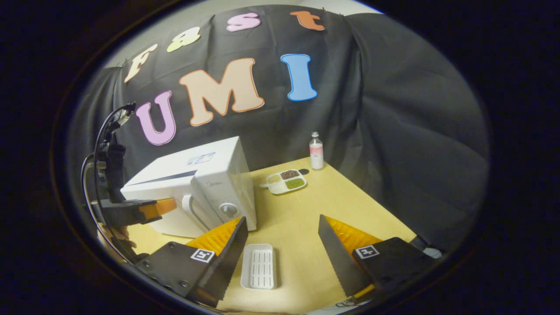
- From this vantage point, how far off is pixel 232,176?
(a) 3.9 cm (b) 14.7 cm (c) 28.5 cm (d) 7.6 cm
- c
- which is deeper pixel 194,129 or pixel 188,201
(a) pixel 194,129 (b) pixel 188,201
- a
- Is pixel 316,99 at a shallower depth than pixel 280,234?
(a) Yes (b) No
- b
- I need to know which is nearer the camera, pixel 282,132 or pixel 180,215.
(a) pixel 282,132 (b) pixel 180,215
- b
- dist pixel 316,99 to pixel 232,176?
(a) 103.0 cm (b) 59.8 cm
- b
